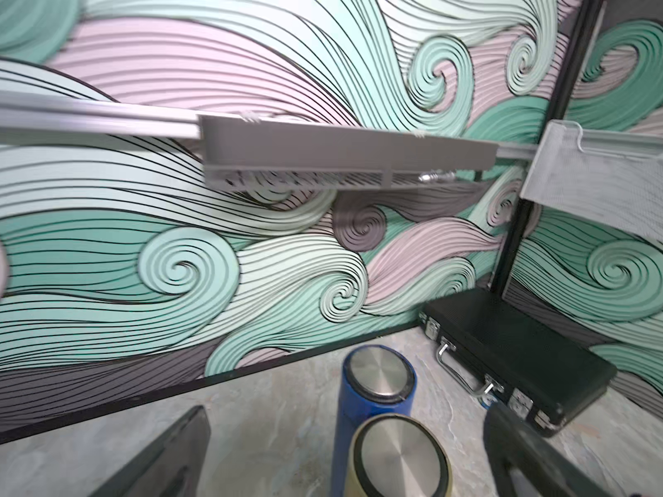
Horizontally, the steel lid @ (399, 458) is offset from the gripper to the right.
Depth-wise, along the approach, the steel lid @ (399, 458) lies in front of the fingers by 39 mm.
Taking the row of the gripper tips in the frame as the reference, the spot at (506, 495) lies below it.
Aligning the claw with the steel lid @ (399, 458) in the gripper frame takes 33 mm to the right and 98 mm down.
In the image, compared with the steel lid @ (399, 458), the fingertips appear higher.
